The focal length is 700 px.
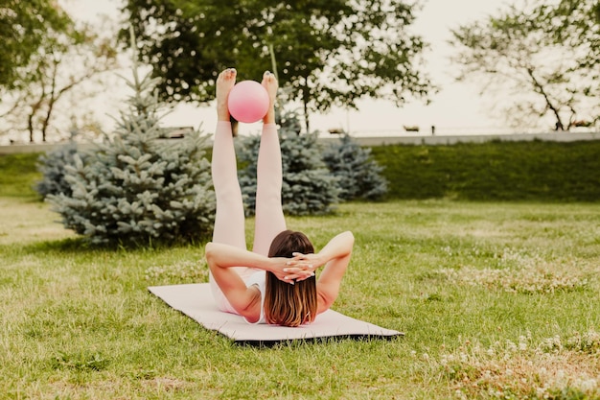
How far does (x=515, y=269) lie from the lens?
9.05m

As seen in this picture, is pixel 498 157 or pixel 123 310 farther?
pixel 498 157

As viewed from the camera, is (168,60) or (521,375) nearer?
(521,375)

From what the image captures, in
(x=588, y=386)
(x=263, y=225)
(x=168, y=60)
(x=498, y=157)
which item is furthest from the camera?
(x=168, y=60)

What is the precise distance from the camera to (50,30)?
121ft

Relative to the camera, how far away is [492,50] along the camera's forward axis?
122ft

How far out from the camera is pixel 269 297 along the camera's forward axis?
5742 millimetres

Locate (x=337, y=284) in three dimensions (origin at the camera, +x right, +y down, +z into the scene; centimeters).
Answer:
(33, 73, 603)

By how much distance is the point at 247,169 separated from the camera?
58.6 ft

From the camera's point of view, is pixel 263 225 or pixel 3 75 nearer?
pixel 263 225

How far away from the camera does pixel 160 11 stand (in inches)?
1626

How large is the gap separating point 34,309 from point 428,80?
3018cm

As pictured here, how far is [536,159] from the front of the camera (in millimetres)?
29016

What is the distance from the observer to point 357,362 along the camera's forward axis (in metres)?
4.87

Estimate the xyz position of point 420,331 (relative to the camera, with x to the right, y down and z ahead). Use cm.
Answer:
(100, 110, 582)

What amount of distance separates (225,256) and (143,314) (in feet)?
5.02

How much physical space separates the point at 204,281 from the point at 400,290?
2473mm

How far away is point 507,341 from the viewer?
4.77 metres

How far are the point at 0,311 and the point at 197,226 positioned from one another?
4.99 meters

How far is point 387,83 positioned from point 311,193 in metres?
17.8

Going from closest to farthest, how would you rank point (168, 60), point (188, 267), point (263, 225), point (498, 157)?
point (263, 225) → point (188, 267) → point (498, 157) → point (168, 60)

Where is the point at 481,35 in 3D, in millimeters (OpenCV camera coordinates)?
(9758, -8805, 37406)

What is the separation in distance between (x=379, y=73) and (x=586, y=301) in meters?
27.3
